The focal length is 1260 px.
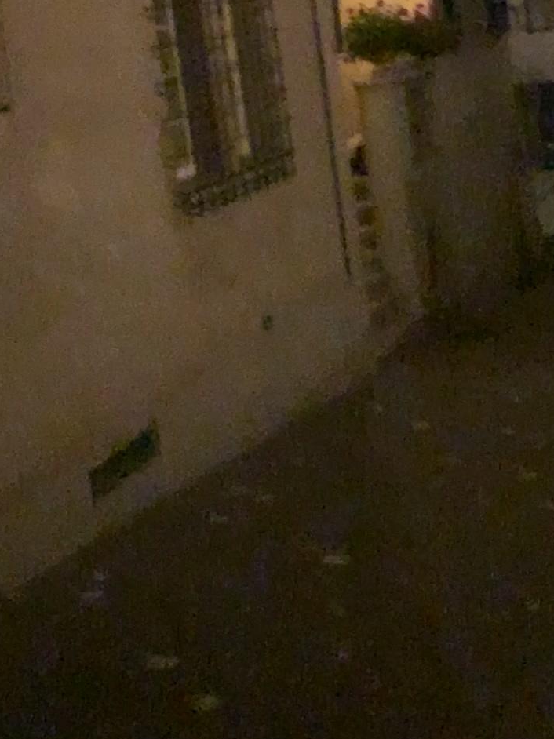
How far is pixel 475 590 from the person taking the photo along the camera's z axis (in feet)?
15.3

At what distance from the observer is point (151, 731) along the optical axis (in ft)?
12.2

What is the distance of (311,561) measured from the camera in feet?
16.5

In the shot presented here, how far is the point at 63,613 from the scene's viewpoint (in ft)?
15.3
